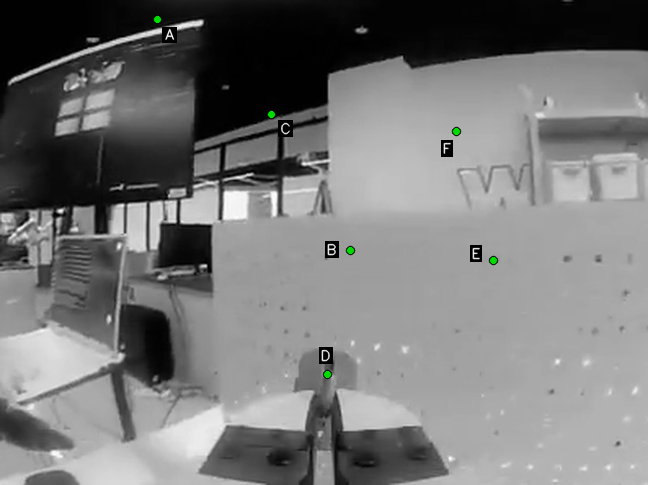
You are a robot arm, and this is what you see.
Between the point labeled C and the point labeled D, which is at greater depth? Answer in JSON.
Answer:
{"answer": "point labeled C"}
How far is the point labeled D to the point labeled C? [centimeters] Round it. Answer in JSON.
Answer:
{"answer_cm": 414}
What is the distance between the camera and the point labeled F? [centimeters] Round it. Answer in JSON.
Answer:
{"answer_cm": 254}
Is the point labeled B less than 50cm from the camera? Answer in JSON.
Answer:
{"answer": true}
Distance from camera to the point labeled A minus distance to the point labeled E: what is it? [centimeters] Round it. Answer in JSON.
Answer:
{"answer_cm": 181}
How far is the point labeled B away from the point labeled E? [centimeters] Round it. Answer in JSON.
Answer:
{"answer_cm": 12}
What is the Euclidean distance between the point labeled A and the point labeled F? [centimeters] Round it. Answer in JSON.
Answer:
{"answer_cm": 256}
